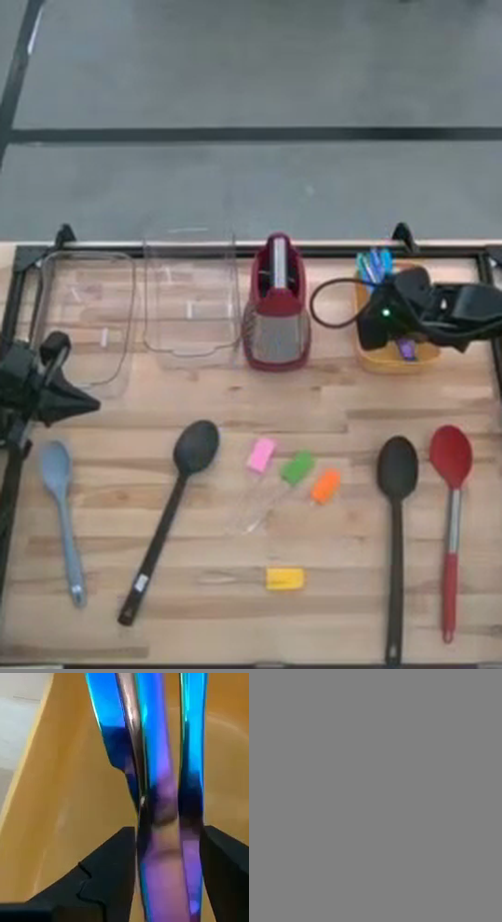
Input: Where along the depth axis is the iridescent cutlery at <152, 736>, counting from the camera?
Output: Looks like 0.100 m.
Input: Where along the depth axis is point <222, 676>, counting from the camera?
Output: Looks like 0.166 m.
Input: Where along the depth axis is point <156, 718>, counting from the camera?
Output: Looks like 0.100 m.
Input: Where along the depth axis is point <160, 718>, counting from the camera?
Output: Looks like 0.101 m.
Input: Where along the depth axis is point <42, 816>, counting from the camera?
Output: Looks like 0.169 m.
